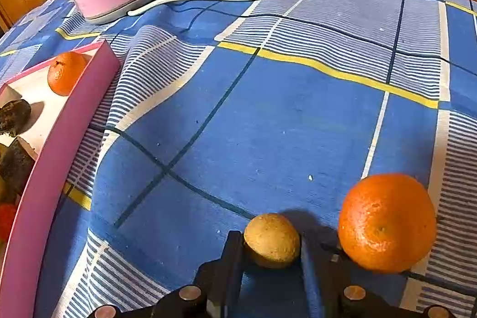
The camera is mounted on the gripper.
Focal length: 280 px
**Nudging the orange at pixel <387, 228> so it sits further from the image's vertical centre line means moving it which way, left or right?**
right

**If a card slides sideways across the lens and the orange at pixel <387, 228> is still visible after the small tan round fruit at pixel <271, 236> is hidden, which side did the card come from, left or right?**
left

